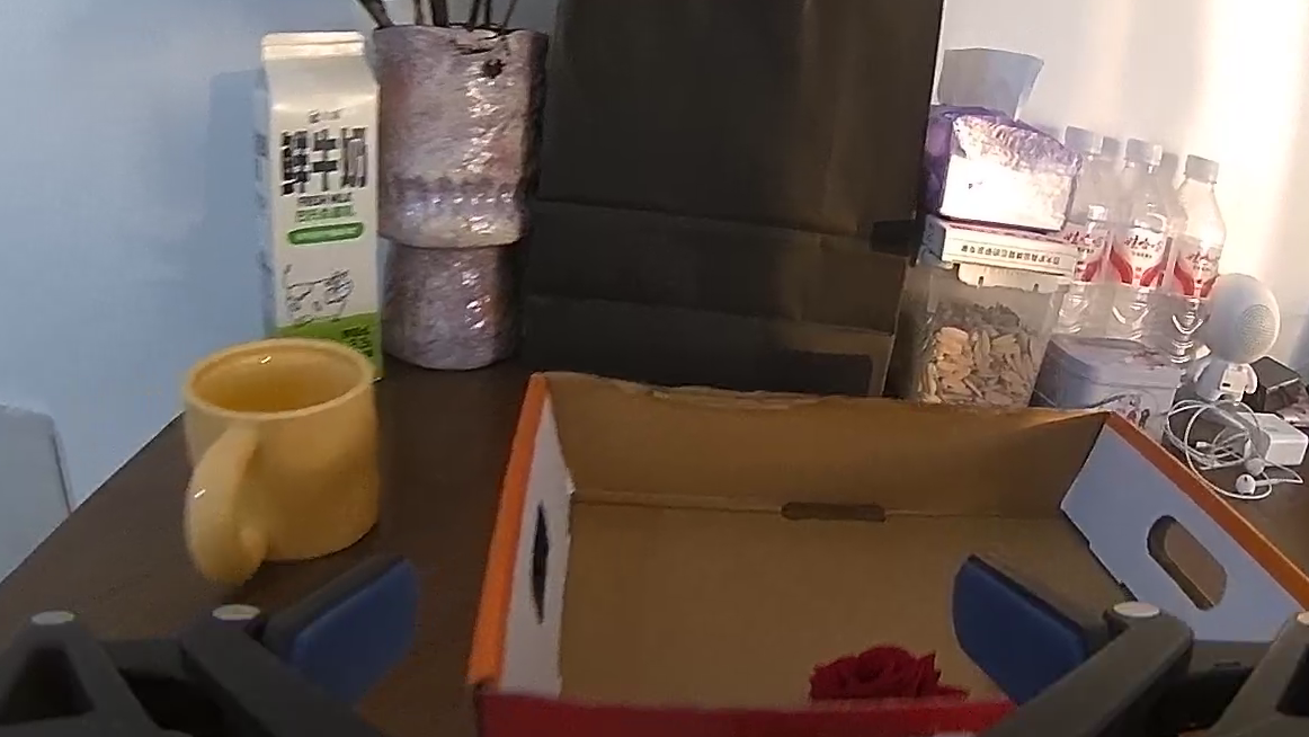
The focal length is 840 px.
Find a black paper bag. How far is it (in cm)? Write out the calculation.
Position in the image: (738, 143)
Edges: (539, 138), (923, 178)
Size in the image = √((923 - 539)² + (178 - 138)²) = 386 px
Real size ≈ 25.5 cm
Distance from the camera = focal length · real size / size in the image = 840 · 25.5 / 386 = 55.5 cm
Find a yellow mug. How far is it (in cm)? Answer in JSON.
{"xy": [282, 459], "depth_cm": 33.0}
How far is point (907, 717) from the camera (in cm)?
21.6
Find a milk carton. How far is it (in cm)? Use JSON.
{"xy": [320, 188], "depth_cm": 48.6}
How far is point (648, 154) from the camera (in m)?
0.543
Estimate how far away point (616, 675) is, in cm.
31.7
